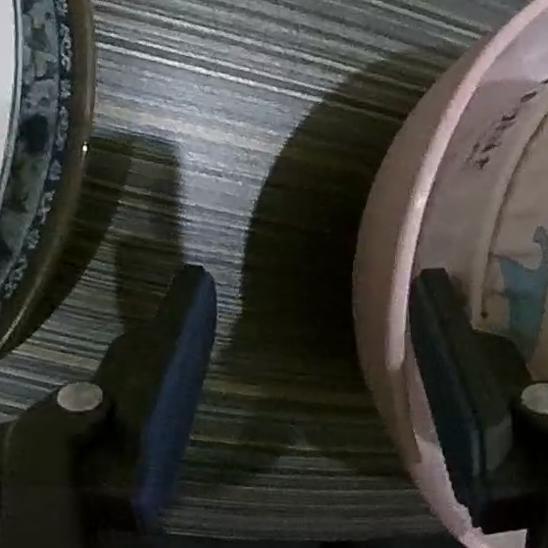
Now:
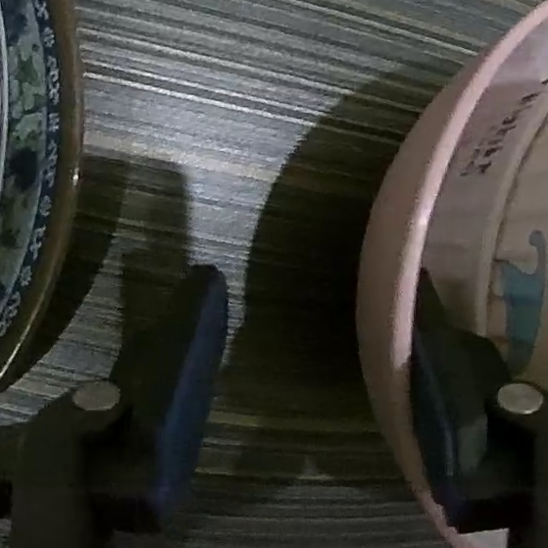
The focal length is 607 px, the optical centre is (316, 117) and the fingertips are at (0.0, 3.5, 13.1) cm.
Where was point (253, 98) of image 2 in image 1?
[259, 72]
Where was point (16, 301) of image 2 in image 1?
[22, 264]
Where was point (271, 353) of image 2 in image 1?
[266, 323]
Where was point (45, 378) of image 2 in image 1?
[47, 344]
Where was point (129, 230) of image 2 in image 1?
[135, 199]
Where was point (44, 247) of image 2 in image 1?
[52, 212]
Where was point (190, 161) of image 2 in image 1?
[196, 132]
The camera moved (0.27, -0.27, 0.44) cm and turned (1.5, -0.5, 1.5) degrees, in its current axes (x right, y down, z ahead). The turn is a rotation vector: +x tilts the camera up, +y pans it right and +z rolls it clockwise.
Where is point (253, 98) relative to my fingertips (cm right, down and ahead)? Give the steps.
Match in image 1: (259, 72)
Lens distortion: small
Without the rotation = (259, 72) rotated by (-1.5, 0.5, -1.5) degrees = (263, 89)
Disparity in x = 263 − 253 = 10 px
Pixels from centre = 263 − 316 = -53 px
Depth = (focal length × move right − pixels from centre × move ahead) ÷ disparity = (607 × 0.27 − (-53) × 0.44) ÷ 10 = (163.89 − (-23.32)) ÷ 10 = 187.21 ÷ 10 = 18.7 cm
Right of the camera = (x − centre x) × depth ÷ focal length = (253 − 316) × 18.7 ÷ 607 = -1.9 cm
Down from the camera = (y − centre y) × depth ÷ focal length = (98 − 117) × 18.7 ÷ 607 = -0.6 cm
From the fingertips = (right, down, depth) − fingertips = (-1.9, -0.6, 18.7) − (0.0, 3.5, 13.1) = (-1.9, -4.1, 5.6) cm
Is that point where the fingertips would close? no
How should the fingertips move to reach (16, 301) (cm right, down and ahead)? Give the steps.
Match in image 1: (22, 264)
Lens distortion: too large to triangulate
Depth ≈ 12.7 cm
Right of the camera ≈ -7.1 cm
Down from the camera ≈ 4.4 cm
From the fingertips = (right, down, depth) − fingertips = (-7.1, 4.4, 12.7) − (0.0, 3.5, 13.1) = (-7.1, 0.9, -0.4) cm
Is that point where the fingertips would close? no
